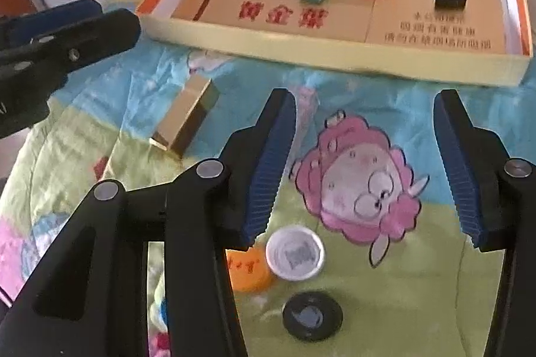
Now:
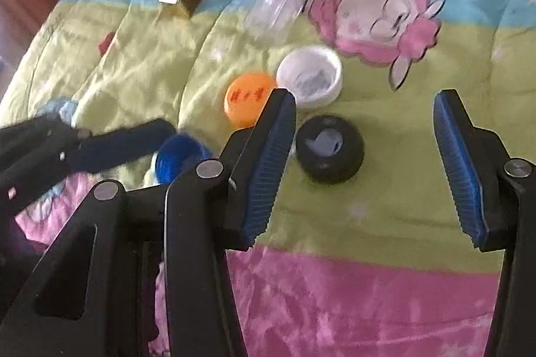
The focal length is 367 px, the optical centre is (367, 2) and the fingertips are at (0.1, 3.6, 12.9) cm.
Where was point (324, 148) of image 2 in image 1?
[308, 320]
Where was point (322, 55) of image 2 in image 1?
[307, 234]
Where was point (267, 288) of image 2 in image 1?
out of view
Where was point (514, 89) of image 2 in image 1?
[482, 272]
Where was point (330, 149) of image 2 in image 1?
[313, 322]
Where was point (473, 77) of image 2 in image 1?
[446, 260]
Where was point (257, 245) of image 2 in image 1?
out of view
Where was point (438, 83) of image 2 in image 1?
[414, 265]
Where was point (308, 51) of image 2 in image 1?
[294, 229]
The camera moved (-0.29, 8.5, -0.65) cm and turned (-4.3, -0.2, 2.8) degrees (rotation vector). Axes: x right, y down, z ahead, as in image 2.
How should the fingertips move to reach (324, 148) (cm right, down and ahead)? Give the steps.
Same point in image 1: (308, 320)
Lens distortion: too large to triangulate
Estimated depth ≈ 14.3 cm
Right of the camera ≈ -1.8 cm
Down from the camera ≈ 6.0 cm
From the fingertips = (right, down, depth) − fingertips = (-1.8, 6.0, 14.3) − (0.1, 3.6, 12.9) = (-1.9, 2.4, 1.4) cm
Between the fingers? no
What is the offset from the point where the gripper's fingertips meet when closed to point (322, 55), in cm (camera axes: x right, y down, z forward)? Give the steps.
Same point in image 1: (307, 234)
Lens distortion: too large to triangulate
Estimated depth ≈ 17.7 cm
Right of the camera = (x − centre x) × depth / focal length = (322 − 367) × 17.7 / 367 = -2.2 cm
Down from the camera = (y − centre y) × depth / focal length = (55 − 2) × 17.7 / 367 = 2.6 cm
From the fingertips = (right, down, depth) − fingertips = (-2.2, 2.6, 17.7) − (0.1, 3.6, 12.9) = (-2.3, -1.0, 4.8) cm
Between the fingers? no
